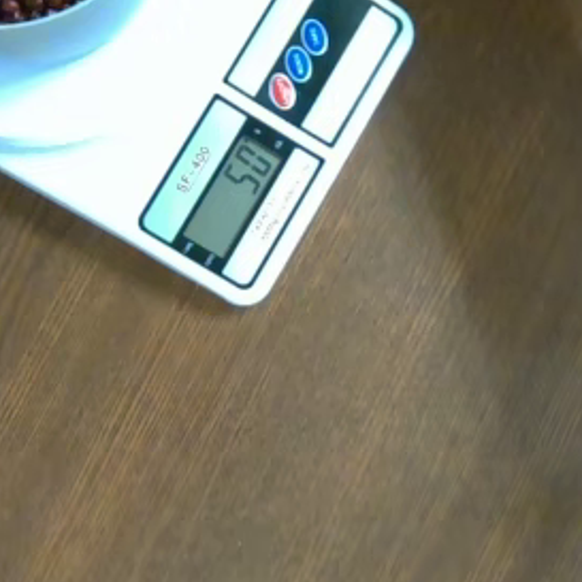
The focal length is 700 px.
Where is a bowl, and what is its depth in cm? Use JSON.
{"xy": [73, 30], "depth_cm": 25.2}
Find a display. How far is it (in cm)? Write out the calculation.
Pixel: (239, 186)
Edge pixels: (204, 246), (263, 145)
Size in the image = √((263 - 204)² + (246 - 145)²) = 117 px
Actual size ≈ 5.1 cm
Distance = focal length · actual size / size in the image = 700 · 5.1 / 117 = 30.5 cm
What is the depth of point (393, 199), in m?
0.316
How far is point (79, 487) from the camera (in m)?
0.303
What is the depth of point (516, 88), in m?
0.321
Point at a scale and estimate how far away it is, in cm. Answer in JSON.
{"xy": [182, 135], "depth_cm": 29.6}
